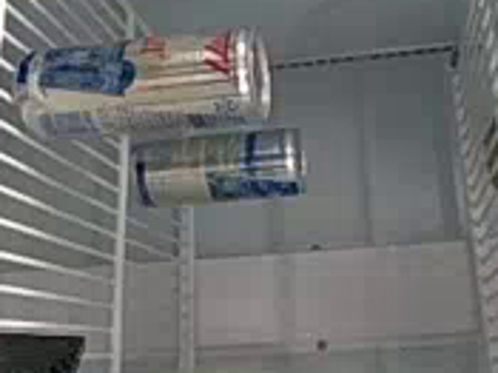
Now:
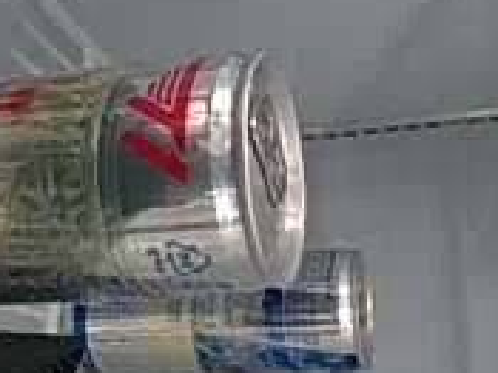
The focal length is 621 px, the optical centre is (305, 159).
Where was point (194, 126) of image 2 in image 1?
[231, 56]
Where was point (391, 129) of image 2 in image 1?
[323, 61]
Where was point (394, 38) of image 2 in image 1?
[319, 3]
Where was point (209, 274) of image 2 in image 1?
[237, 112]
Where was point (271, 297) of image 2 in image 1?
[249, 153]
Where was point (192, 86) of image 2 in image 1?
[229, 42]
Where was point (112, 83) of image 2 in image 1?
[196, 41]
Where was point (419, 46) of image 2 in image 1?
[335, 8]
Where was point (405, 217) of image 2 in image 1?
[331, 121]
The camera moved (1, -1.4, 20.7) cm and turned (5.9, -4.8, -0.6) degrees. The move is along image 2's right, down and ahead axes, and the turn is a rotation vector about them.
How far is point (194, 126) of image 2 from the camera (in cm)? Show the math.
In image 1: (231, 56)
Lens distortion: small
With the camera's turn undone = (231, 56) rotated by (-5.9, 4.8, 0.6) degrees = (285, 121)
Parallax in x = 285 − 194 = 91 px
Pixels from centre = 285 − 305 = -20 px
Depth = (focal length × move right − pixels from centre × move ahead) / parallax = (621 × 1 − (-20) × 20.7) / 91 = (621 − (-414)) / 91 = 1035 / 91 = 11.4 cm
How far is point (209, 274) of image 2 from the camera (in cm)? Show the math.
In image 1: (237, 112)
Lens distortion: small
With the camera's turn undone = (237, 112) rotated by (-5.9, 4.8, 0.6) degrees = (290, 176)
Parallax in y = 176 − 274 = -98 px
Pixels from centre = 176 − 159 = 17 px
Depth = (focal length × move down − pixels from centre × move ahead) / parallax = (621 × (-1.4) − 17 × 20.7) / (-98) = (-869.4 − 351.9) / (-98) = -1221.3 / (-98) = 12.5 cm
